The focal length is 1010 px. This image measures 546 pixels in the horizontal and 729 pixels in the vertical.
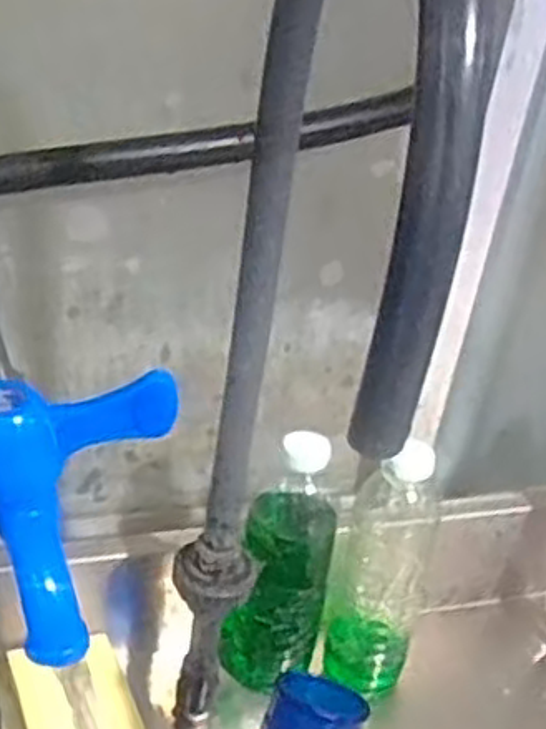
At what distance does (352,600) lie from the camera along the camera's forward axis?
0.709m

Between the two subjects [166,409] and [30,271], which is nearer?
[166,409]

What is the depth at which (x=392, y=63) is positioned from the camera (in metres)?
0.713

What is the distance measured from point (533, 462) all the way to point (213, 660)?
1.216 ft

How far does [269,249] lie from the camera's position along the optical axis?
1.661 feet

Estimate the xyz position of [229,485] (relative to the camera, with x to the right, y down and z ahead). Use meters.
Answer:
(-0.026, 0.073, 0.589)

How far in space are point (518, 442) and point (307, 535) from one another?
0.302 metres

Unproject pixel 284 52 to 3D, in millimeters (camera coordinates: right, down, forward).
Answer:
(4, -131, 457)

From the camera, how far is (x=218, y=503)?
1.946 feet

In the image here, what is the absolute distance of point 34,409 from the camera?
0.302m

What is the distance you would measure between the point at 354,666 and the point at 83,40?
1.506 feet

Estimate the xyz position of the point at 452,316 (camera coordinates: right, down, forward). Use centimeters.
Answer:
(13.4, -3.3, 77.8)

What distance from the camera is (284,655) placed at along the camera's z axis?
71.5 centimetres

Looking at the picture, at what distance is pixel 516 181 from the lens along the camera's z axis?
29.84 inches

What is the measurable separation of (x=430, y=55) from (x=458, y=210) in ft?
0.139

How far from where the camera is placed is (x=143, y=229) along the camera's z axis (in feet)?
2.381

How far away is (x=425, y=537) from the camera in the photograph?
68.4 cm

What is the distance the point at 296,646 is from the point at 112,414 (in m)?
0.444

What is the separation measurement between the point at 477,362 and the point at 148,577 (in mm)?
324
